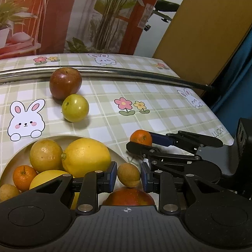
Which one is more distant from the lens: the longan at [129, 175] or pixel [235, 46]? pixel [235, 46]
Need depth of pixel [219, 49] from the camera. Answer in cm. 47.2 centimetres
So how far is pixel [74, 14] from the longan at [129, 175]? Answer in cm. 63.4 centimetres
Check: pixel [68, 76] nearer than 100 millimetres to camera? nope
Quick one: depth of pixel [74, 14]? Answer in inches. 17.4 inches
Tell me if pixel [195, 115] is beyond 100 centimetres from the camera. nope
